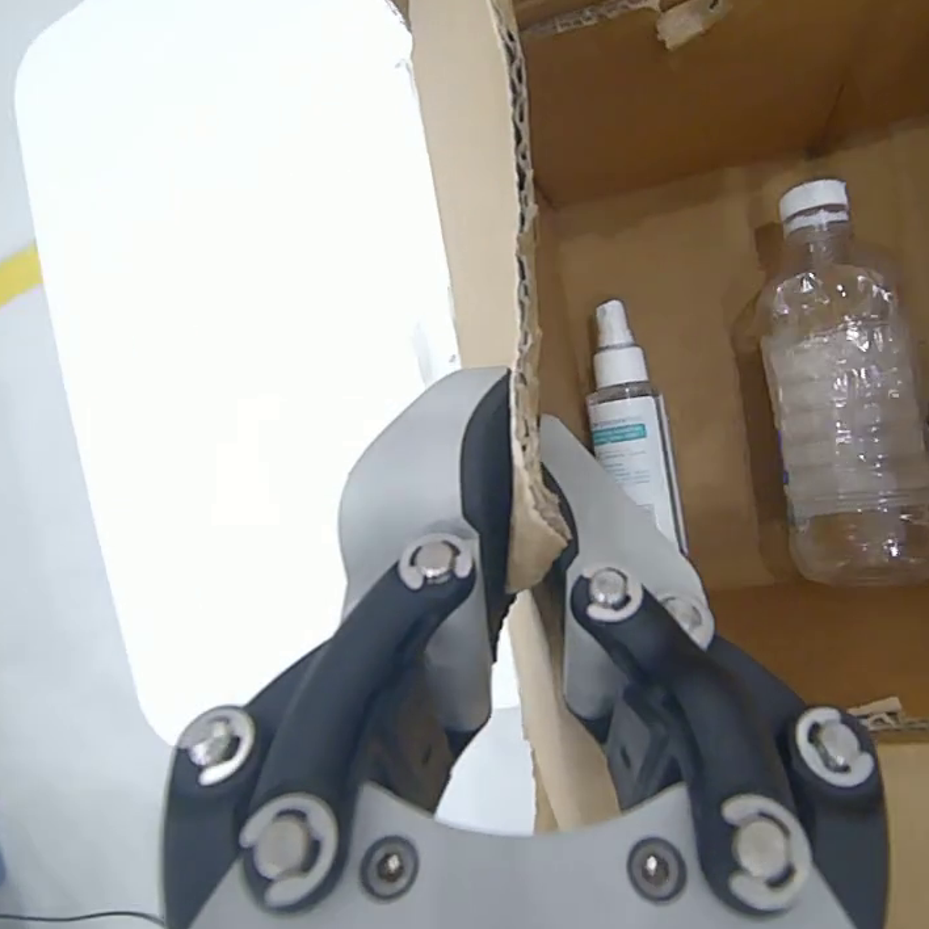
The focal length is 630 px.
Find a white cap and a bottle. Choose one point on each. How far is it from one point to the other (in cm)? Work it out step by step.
White cap: at (619, 360), depth ≈ 31.5 cm
Bottle: at (625, 412), depth ≈ 31.0 cm
Difference in the image plane ≈ 2.6 cm
Depth difference = 31.5 − 31.0 = 0.5 cm
Straight-line distance = √(difference in the image plane² + depth difference²) = √(2.6² + 0.5²) = 2.6 cm
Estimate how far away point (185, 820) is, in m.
0.062
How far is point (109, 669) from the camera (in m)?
1.256
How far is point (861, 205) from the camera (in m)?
0.315
